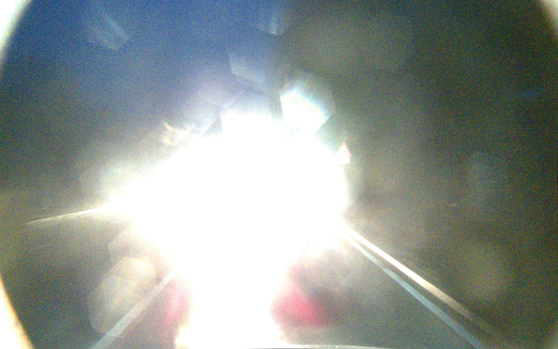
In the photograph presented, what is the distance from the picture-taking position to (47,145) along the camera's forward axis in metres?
28.7

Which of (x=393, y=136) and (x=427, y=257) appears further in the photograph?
(x=393, y=136)

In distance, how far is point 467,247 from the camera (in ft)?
31.0

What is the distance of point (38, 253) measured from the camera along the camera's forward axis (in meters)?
9.88

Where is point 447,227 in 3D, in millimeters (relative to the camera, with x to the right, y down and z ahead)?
(4004, 1303, 11469)

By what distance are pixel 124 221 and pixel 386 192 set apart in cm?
1080

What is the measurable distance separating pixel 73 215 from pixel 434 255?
13247mm

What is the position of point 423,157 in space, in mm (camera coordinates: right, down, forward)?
(5932, -576, 19837)

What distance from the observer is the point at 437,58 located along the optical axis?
16.6 meters

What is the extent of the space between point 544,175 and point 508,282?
3.70 metres

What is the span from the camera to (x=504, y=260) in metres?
7.91

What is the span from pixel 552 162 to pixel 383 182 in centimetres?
1334

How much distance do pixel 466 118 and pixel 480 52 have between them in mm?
1870

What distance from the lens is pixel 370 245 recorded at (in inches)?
404

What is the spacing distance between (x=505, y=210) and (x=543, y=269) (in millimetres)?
3269

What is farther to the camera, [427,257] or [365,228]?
[365,228]

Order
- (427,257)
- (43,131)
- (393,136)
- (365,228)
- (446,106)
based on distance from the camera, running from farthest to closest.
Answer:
(43,131) → (393,136) → (446,106) → (365,228) → (427,257)

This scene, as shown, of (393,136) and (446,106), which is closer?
(446,106)

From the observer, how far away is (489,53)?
455 inches

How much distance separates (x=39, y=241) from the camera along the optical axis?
10159mm

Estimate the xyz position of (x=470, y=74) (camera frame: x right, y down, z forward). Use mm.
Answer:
(5238, -2594, 13142)

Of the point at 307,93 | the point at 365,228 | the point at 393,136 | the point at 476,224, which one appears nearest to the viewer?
the point at 476,224

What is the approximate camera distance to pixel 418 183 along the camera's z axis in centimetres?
1726
